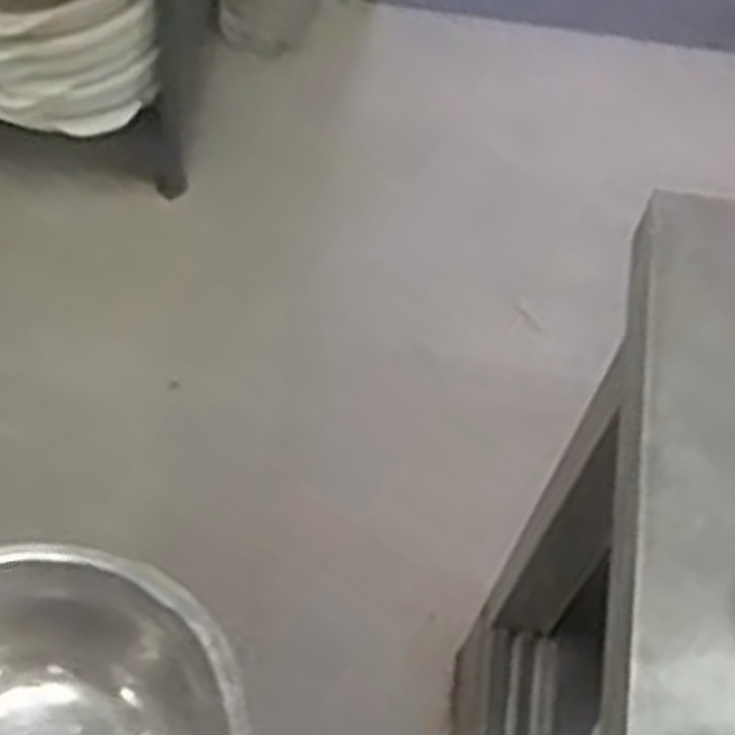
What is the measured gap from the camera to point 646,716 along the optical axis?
2.471 feet

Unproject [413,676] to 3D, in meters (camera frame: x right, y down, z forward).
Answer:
(0.054, 0.356, 1.613)

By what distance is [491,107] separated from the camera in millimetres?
2065

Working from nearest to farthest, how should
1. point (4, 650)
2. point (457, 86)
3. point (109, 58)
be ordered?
point (4, 650), point (109, 58), point (457, 86)

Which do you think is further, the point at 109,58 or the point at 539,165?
the point at 539,165

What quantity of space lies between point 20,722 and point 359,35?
1.642 metres

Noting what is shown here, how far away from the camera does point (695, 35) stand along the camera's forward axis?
85.38 inches

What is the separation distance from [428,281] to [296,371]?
20.9cm

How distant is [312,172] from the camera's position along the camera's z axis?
1.954m

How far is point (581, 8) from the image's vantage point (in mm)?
2166

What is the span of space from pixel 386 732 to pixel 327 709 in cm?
7.2

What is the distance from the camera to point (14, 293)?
185.8 cm

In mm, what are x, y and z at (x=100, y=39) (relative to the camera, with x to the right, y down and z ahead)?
(-308, -372, 1664)

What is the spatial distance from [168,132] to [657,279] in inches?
45.41

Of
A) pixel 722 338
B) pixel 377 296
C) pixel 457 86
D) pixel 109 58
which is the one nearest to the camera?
pixel 722 338

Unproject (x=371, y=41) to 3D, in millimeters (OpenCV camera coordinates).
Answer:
(1, -458, 2101)

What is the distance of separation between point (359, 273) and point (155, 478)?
1.240ft

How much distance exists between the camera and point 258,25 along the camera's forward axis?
6.648 ft

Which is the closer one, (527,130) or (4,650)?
(4,650)

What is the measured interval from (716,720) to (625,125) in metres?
1.404

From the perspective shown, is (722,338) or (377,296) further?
(377,296)

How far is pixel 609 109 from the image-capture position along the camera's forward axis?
206.6cm

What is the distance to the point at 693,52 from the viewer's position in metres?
2.149
